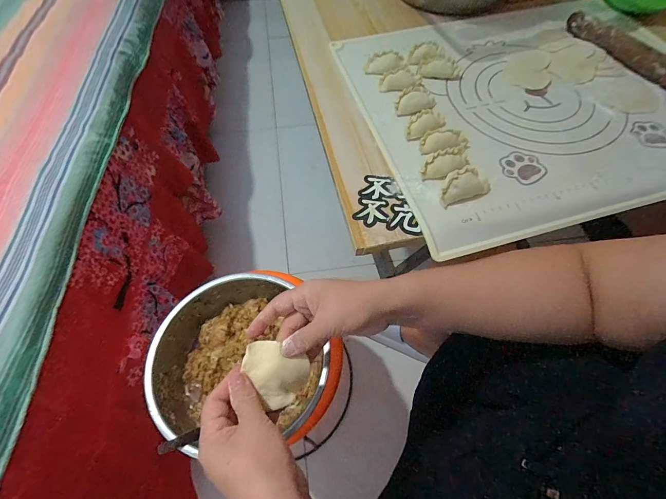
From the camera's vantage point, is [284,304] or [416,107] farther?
[416,107]

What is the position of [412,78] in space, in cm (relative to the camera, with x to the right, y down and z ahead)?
(11.0, -23.8, 44.9)

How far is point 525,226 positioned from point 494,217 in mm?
35

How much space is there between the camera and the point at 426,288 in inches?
12.31

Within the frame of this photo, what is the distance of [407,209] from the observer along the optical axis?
1.148 ft

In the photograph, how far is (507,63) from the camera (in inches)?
18.90

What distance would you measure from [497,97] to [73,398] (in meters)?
0.667

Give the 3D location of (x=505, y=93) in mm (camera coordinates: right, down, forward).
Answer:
(236, -213, 441)

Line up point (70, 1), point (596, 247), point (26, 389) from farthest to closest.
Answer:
point (70, 1) > point (26, 389) > point (596, 247)

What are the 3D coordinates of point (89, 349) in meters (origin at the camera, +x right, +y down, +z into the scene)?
(-0.326, 0.134, 0.431)

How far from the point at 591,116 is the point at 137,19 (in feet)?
2.803

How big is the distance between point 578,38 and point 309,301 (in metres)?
0.588

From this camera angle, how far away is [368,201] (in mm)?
354

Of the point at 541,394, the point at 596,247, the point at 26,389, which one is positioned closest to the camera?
the point at 596,247

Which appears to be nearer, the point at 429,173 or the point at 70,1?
the point at 429,173

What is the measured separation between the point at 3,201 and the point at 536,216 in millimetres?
631

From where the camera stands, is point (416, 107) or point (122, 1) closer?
point (416, 107)

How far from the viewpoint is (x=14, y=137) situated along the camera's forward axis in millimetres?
459

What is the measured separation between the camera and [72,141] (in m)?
0.475

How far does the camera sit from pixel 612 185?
0.362 meters

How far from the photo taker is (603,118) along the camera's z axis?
0.419 m

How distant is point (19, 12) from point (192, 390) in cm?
76.2

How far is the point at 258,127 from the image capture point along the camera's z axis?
1227 mm
